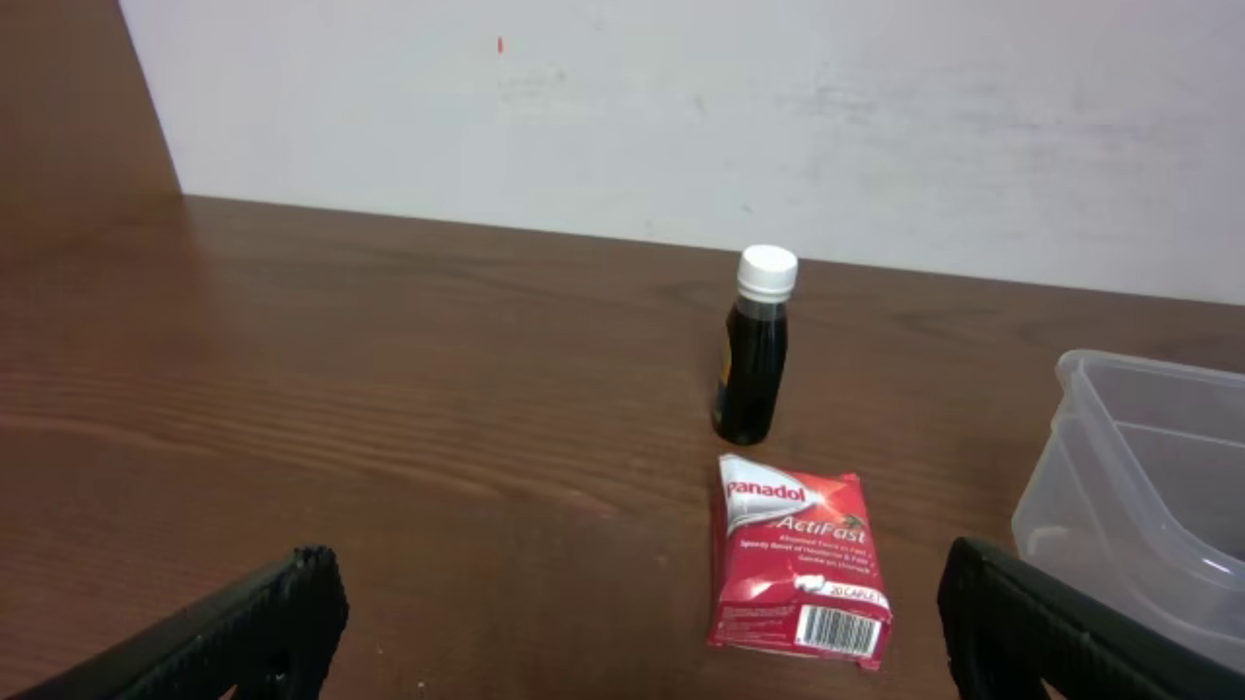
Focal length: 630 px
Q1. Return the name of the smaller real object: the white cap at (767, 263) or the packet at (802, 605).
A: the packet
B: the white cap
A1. B

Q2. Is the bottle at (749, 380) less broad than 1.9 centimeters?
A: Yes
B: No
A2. B

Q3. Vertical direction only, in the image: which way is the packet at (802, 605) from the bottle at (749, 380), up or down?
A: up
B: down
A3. B

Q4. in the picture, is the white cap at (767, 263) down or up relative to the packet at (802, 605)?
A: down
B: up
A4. B

